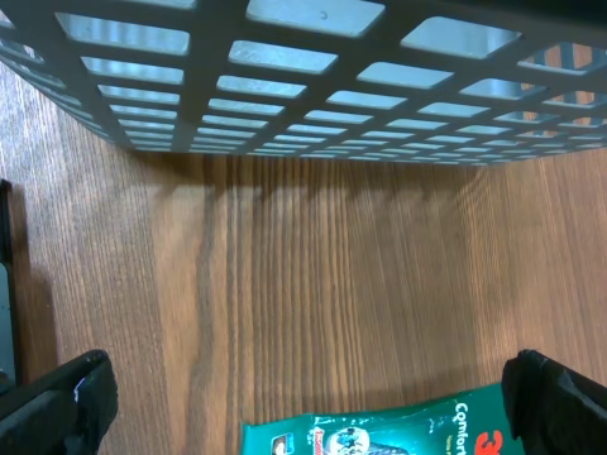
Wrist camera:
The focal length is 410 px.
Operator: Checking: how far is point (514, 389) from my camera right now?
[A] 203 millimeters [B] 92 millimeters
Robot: [B]
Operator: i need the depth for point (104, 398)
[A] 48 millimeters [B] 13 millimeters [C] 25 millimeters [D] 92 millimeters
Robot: [D]
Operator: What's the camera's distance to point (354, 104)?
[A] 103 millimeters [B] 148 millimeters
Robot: [B]
